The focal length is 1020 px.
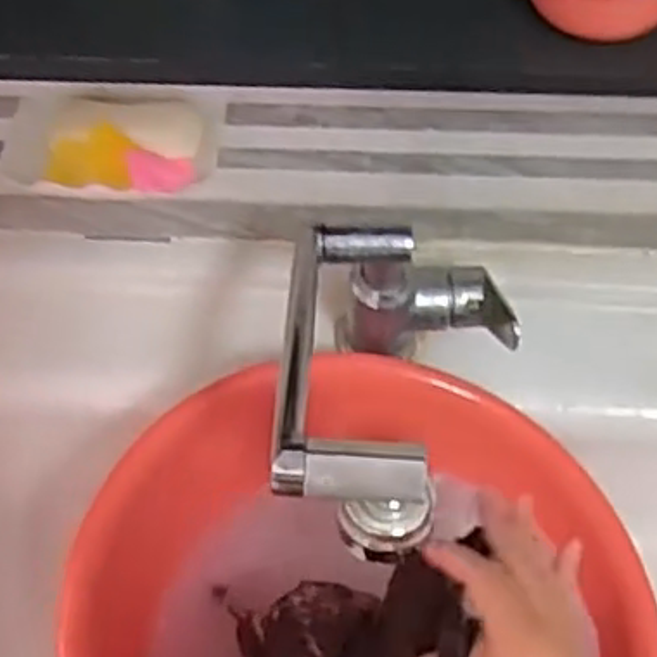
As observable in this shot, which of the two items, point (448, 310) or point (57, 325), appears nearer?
point (448, 310)

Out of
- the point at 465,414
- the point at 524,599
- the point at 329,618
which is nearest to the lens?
the point at 524,599

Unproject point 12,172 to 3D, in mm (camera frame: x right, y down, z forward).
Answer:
(-191, -95, 617)

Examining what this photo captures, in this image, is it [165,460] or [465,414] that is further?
[465,414]

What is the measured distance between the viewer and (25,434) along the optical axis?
75.3 cm

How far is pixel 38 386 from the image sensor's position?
75.3 centimetres

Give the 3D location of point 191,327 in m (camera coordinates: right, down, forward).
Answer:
(-0.104, -0.001, 0.772)

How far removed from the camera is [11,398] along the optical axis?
74.7 cm

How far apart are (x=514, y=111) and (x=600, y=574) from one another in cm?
31.0

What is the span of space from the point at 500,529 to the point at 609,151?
0.938 ft

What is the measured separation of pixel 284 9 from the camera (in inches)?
21.00

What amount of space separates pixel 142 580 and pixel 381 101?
0.333 m

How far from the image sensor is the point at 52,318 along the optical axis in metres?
0.758

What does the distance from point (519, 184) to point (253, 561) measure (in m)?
0.322

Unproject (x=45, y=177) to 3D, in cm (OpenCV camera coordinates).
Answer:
(-17.1, -9.2, 61.7)

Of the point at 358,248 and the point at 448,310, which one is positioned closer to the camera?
the point at 358,248

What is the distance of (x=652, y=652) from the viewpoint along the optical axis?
2.126 ft

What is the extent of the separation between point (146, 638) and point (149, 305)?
9.91 inches

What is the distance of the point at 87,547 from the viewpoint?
0.587 metres

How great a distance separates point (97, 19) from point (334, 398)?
0.467m

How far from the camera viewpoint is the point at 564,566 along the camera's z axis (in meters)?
0.502

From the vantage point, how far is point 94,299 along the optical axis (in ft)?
2.509

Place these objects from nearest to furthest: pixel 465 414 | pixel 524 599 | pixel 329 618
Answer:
1. pixel 524 599
2. pixel 329 618
3. pixel 465 414
